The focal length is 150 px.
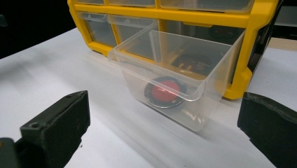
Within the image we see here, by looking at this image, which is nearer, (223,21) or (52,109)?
(52,109)

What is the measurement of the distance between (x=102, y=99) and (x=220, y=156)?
0.651 ft

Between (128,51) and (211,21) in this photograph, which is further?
(128,51)

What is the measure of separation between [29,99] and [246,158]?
379 mm

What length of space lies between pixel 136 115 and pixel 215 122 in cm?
11.0

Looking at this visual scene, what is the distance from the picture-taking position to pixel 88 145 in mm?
205

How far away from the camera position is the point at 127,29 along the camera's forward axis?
29.9 cm

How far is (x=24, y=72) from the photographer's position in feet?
1.325

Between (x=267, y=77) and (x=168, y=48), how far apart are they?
173mm

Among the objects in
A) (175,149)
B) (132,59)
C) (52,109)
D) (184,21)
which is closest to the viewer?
(52,109)

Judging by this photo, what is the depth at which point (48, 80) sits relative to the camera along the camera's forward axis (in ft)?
1.150

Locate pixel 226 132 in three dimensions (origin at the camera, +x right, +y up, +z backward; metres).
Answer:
(0.097, -0.060, -0.188)

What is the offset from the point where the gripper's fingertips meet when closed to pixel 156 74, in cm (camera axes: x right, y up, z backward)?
(-0.1, 1.6, -2.8)

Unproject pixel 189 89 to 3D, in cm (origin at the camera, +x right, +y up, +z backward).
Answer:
(3.3, -0.4, -12.1)

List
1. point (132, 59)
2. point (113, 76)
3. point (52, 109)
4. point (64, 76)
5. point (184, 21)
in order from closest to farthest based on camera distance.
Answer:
1. point (52, 109)
2. point (132, 59)
3. point (184, 21)
4. point (113, 76)
5. point (64, 76)

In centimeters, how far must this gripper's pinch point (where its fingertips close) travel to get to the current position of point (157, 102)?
8.6

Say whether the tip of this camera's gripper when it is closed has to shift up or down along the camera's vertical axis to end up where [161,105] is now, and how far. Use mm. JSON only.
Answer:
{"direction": "down", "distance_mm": 21}

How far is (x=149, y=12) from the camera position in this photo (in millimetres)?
225

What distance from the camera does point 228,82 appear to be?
201 mm

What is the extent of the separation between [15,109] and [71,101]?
1.019 ft

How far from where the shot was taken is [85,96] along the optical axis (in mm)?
84

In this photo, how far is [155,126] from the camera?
211mm

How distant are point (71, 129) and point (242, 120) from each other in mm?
90

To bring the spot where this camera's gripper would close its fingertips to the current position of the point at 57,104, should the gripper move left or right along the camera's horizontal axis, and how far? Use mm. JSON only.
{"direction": "left", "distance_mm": 52}

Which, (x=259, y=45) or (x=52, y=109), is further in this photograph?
(x=259, y=45)

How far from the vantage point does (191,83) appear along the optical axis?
120 mm

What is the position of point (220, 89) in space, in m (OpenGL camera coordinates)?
(0.087, -0.006, -0.183)
